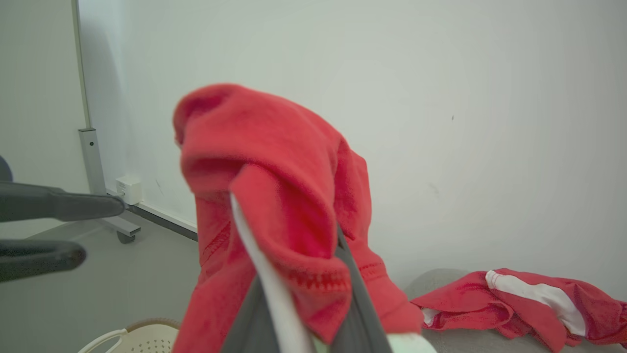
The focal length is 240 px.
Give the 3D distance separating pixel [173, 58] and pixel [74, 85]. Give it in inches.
About 12.4 in.
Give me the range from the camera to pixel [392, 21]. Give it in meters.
About 0.467 m.
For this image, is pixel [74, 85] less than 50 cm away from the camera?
No.
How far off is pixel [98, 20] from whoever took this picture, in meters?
About 0.752 m.
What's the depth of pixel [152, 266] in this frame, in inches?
About 30.1 in.
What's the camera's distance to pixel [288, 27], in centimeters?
About 54.5 cm.
